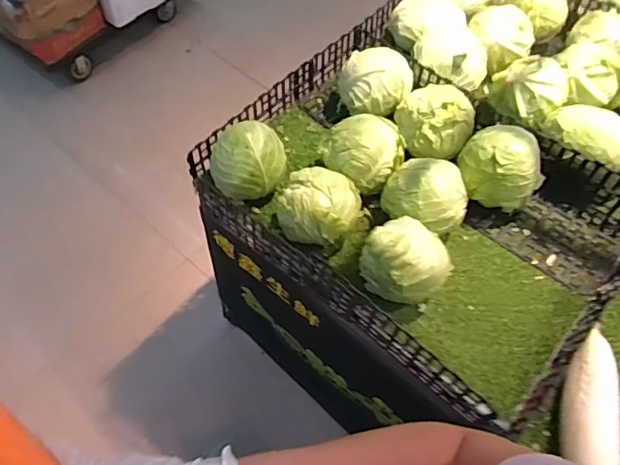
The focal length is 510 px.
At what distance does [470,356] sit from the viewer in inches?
32.25

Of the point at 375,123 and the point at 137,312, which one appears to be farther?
the point at 137,312

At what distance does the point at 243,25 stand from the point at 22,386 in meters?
1.612

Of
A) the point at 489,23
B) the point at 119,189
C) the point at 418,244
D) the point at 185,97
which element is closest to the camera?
the point at 418,244

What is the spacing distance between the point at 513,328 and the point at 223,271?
2.251 feet

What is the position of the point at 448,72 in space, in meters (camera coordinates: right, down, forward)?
(0.272, -0.316, 1.029)

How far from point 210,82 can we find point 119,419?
1.293 meters

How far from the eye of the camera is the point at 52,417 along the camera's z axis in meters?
1.387

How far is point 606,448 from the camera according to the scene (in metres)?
0.702

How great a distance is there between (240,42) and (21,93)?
883 mm

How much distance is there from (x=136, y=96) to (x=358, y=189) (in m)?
1.399

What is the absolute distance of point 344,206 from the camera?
2.789ft

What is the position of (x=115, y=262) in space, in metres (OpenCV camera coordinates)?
(-0.652, 0.102, 1.696)

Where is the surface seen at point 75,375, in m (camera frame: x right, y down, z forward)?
(-0.673, 0.411, 1.442)

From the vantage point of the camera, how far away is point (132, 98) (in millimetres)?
1999

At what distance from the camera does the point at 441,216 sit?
0.867 metres

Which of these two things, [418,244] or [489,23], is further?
[489,23]

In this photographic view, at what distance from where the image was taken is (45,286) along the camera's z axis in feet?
5.136

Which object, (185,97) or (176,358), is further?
(185,97)

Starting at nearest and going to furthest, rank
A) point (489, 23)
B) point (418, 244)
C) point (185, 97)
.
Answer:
point (418, 244)
point (489, 23)
point (185, 97)

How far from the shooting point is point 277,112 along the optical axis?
3.559ft

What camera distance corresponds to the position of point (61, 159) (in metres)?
1.815

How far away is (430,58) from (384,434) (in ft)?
2.748
